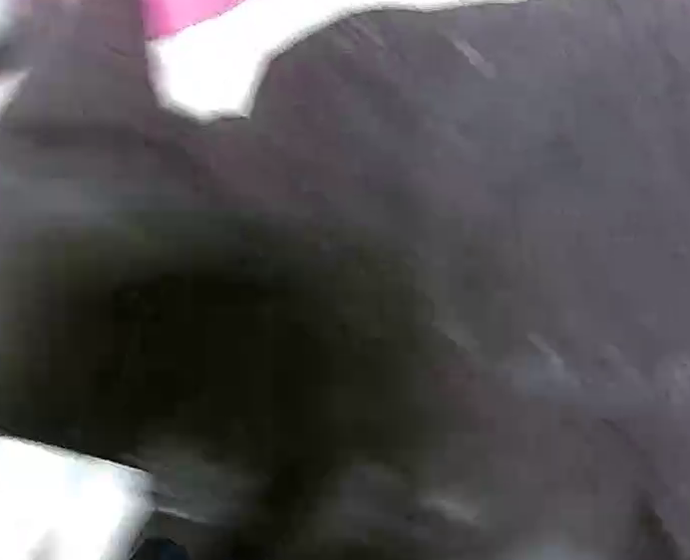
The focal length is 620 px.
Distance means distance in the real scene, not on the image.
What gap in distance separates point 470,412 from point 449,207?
0.07 m

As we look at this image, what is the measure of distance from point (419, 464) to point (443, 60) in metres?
0.17

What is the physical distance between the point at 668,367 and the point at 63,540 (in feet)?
0.57

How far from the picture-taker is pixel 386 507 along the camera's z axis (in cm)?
12.9

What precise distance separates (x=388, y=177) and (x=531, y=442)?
0.10 metres

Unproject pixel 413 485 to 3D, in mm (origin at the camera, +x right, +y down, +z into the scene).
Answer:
(15, 46, 131)

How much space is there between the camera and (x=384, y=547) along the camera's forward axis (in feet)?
0.40

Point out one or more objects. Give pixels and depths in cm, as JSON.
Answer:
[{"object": "dark navy quilted jacket", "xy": [648, 303], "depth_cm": 15.0}]

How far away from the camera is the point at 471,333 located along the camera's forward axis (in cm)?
15.5

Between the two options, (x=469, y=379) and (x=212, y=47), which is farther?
(x=212, y=47)

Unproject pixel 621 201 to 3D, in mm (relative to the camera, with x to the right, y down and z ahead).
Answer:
(84, -26, 174)

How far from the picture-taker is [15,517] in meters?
0.16

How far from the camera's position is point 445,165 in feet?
0.65

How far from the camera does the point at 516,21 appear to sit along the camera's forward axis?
0.25 metres

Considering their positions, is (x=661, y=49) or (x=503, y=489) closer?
(x=503, y=489)

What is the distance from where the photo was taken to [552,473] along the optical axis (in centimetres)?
12.6

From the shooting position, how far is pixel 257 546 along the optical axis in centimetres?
12.8

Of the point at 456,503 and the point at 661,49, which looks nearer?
the point at 456,503
